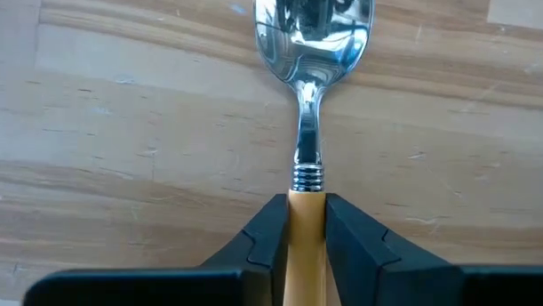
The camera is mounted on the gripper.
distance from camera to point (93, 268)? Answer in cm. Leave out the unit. 10.9
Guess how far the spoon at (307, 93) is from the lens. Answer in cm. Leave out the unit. 10.1
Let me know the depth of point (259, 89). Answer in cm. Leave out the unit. 10.9
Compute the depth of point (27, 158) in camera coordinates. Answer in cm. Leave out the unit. 10.9
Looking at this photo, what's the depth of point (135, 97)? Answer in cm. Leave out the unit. 10.9
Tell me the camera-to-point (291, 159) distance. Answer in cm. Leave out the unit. 10.9
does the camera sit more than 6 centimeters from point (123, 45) Yes
